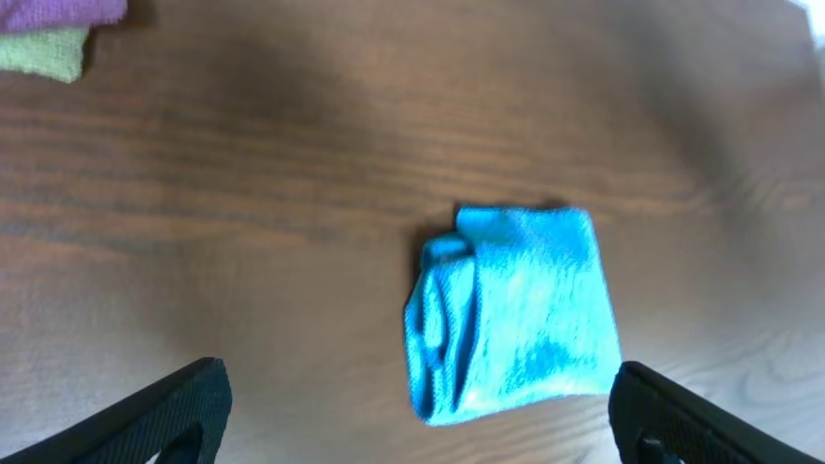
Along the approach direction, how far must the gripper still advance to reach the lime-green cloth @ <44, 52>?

12.4 centimetres

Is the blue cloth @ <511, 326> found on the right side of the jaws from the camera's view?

yep

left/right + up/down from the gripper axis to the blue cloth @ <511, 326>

6.0 centimetres right and 9.7 centimetres down

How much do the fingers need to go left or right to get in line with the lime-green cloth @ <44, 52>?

16.0 centimetres left

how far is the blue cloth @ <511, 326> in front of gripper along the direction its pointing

14.0 centimetres

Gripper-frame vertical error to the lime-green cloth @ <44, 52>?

6.3 centimetres up

